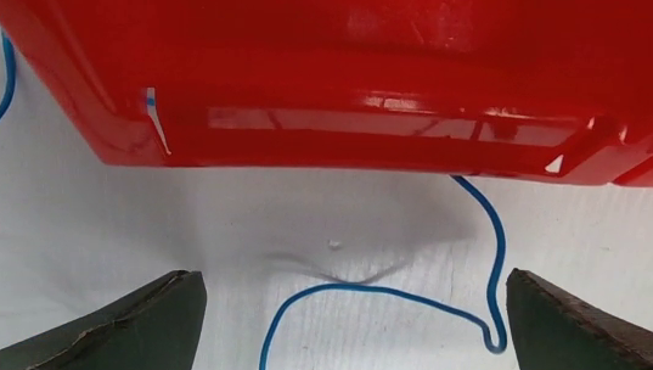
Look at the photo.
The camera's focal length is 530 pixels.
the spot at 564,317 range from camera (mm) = 103
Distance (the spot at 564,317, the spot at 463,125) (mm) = 44
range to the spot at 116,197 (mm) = 148
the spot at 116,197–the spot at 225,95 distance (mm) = 65
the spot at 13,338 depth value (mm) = 156
